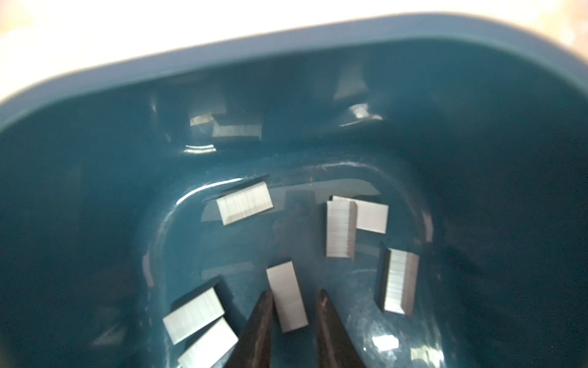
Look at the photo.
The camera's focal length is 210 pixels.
Ignoring sideways offset, the staples at (245, 207) are ahead of the fingertips along the gripper's pointing direction by 1.0 inches.
Seen from the gripper's frame, the fingertips reach the blue bin at (286, 44) by moving 0.0 inches to the left, 3.6 inches up and 0.4 inches back.
For the TCP to aim directly at the staples at (245, 207), the required in-plane correction is 0.9 inches to the left and 1.3 inches up.
